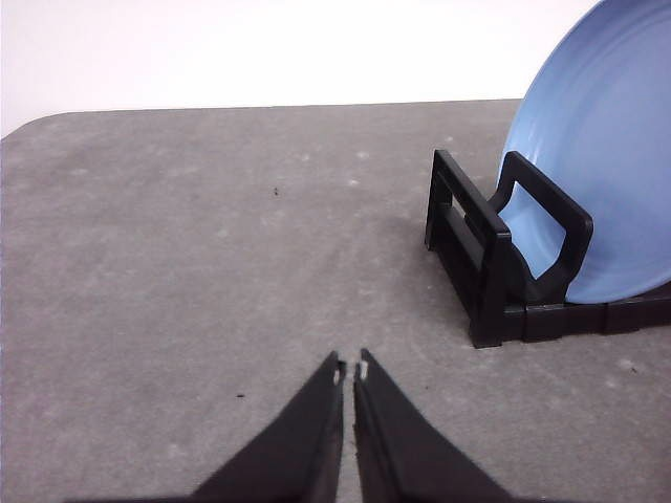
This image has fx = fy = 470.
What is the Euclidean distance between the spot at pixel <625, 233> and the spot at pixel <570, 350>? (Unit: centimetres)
around 7.7 centimetres
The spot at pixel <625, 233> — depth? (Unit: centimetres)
around 28.5 centimetres
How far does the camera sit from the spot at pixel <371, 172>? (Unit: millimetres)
around 500 millimetres
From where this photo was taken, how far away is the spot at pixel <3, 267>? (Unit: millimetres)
around 361 millimetres
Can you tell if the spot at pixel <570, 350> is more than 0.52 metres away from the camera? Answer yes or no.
no
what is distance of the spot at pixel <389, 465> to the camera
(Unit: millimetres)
around 75 millimetres
